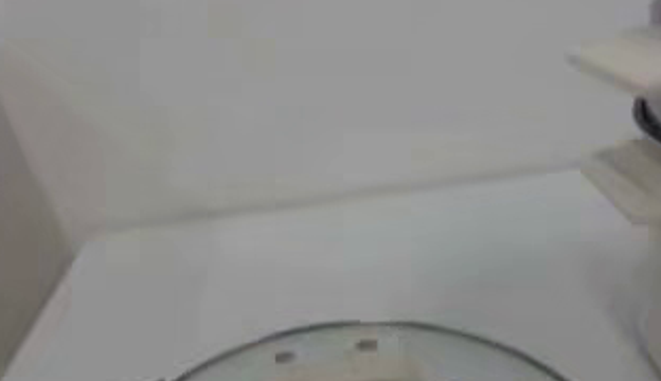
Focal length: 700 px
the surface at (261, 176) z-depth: 69 cm
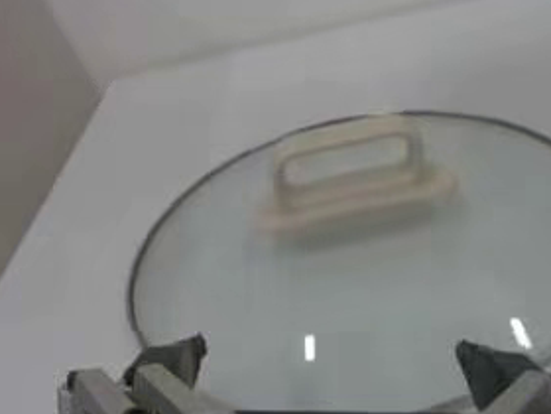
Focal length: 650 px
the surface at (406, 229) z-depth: 37 cm
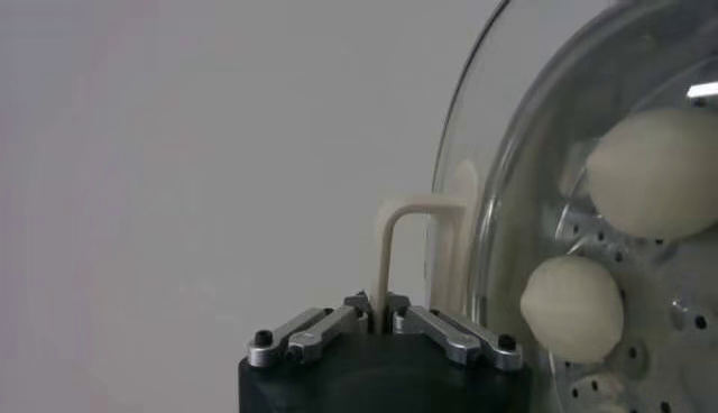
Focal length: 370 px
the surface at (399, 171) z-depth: 49 cm
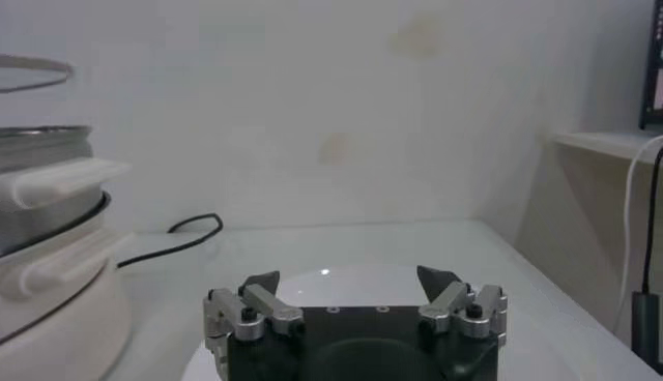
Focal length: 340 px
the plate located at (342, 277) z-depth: 42 cm
